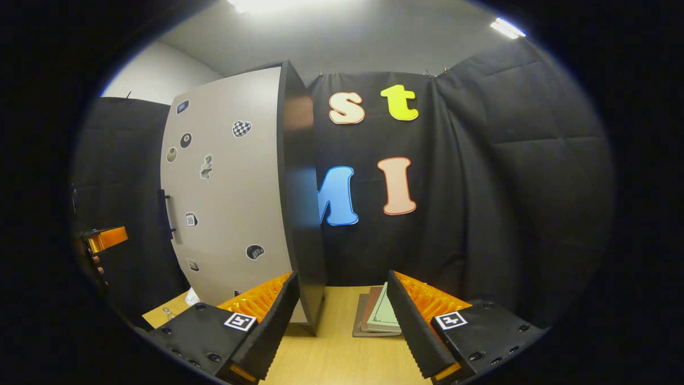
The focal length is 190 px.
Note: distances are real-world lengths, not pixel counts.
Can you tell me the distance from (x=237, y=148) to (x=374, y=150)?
664 millimetres

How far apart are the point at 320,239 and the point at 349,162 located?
43.9 cm

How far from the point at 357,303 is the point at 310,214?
477mm

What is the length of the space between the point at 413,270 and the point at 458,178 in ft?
1.94

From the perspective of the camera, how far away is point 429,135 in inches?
34.31

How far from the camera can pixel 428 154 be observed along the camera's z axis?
87.2cm

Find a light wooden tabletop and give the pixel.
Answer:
(341, 360)

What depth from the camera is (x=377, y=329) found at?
0.41 m

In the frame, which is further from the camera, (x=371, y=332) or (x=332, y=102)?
(x=332, y=102)

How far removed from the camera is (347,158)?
2.843 ft

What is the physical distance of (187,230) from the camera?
1.141 ft

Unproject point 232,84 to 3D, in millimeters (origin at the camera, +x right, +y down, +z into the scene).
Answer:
(-304, -346, 350)

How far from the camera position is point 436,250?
2.702 feet

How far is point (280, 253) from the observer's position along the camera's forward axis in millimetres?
372

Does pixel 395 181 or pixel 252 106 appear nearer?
pixel 252 106

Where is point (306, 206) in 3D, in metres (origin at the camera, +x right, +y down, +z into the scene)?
(-0.102, 0.044, 0.517)

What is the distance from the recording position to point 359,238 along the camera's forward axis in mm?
865

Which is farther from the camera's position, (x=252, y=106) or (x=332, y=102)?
(x=332, y=102)
